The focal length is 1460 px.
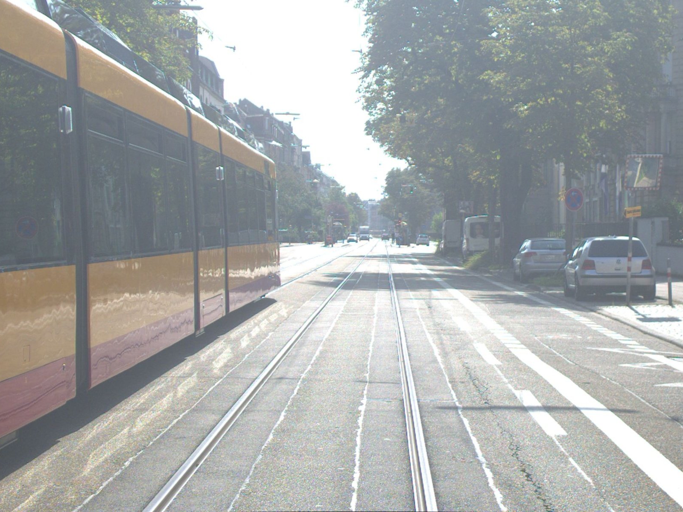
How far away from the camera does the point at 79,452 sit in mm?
9791

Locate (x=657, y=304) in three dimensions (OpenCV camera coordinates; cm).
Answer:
(650, 99, 3009)

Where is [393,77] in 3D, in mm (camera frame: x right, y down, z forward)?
(2169, -7396, 60883)

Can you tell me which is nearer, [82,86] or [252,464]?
[252,464]

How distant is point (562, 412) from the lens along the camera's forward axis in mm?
12070

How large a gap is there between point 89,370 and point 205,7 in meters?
35.5

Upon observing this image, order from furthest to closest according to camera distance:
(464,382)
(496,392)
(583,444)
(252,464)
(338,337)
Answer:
1. (338,337)
2. (464,382)
3. (496,392)
4. (583,444)
5. (252,464)

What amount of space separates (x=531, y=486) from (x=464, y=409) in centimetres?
365

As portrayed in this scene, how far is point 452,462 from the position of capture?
9.48 metres

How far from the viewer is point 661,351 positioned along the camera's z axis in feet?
64.8

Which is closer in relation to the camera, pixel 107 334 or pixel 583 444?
pixel 583 444

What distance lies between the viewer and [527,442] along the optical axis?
1052 centimetres

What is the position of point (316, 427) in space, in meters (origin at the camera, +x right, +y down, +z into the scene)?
(-0.19, 1.29, 11.05)

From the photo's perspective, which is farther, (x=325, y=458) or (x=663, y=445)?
(x=663, y=445)

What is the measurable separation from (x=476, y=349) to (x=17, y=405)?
429 inches

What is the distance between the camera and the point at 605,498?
836 cm

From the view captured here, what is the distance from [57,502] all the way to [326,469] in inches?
72.6

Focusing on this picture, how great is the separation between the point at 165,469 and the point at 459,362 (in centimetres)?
800

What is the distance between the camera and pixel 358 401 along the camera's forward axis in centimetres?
1279

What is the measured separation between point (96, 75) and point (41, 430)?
2.97m

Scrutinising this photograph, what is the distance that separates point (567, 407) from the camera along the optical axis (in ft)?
41.4

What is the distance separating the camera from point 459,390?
532 inches

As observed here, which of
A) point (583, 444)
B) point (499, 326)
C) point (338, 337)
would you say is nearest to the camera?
point (583, 444)
